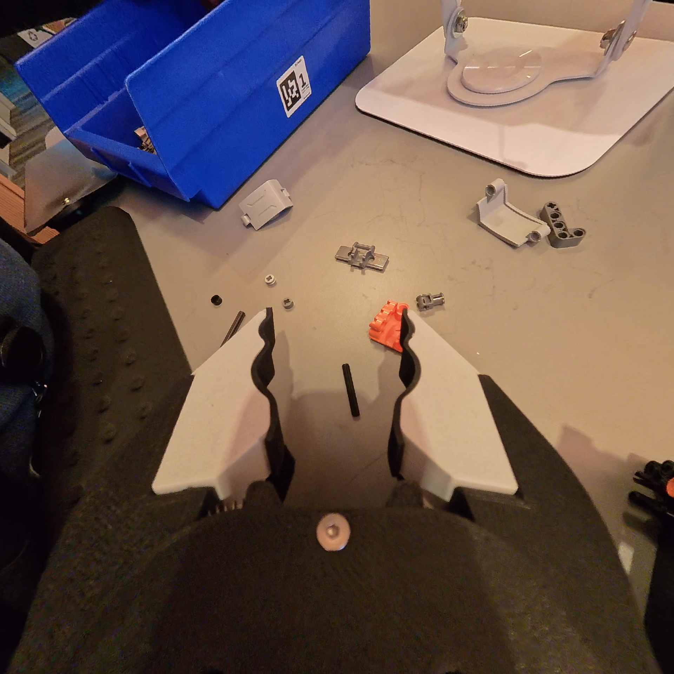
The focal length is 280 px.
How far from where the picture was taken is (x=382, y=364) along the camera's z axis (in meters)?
0.170

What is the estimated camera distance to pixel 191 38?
0.181m

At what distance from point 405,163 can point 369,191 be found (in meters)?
0.040

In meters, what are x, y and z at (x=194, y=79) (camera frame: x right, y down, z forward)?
(-0.098, -0.178, 0.195)

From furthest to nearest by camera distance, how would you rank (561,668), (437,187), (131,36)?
(131,36), (437,187), (561,668)

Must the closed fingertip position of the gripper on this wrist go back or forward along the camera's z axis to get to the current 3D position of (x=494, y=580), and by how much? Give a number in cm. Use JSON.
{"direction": "back", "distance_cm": 10.8}

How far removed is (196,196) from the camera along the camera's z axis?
0.260 metres

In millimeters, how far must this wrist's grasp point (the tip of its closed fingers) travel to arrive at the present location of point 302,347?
47

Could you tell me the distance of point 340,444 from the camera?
0.511 ft

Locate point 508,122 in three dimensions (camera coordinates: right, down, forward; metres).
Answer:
(0.136, -0.170, 0.224)

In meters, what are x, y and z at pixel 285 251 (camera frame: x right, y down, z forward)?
(-0.041, -0.069, 0.227)

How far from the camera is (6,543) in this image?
0.137 m

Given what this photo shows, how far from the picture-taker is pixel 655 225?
166 millimetres

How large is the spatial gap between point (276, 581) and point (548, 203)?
0.234m

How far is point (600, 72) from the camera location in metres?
0.216

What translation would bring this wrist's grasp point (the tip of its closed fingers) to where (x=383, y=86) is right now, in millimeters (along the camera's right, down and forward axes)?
(46, -238, 133)

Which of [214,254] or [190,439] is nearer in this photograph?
[190,439]

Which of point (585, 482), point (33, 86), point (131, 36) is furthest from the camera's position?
point (131, 36)

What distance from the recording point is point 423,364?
95 millimetres

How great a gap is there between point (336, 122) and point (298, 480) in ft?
1.056

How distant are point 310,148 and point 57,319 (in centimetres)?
26.3

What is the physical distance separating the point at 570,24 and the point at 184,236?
1.339 ft

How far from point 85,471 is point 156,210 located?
0.247 metres

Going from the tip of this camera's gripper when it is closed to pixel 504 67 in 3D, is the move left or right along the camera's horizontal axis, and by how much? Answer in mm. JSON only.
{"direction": "right", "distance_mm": 142}

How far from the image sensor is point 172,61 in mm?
180

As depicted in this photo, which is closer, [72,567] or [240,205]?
[72,567]

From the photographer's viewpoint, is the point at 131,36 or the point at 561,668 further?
the point at 131,36
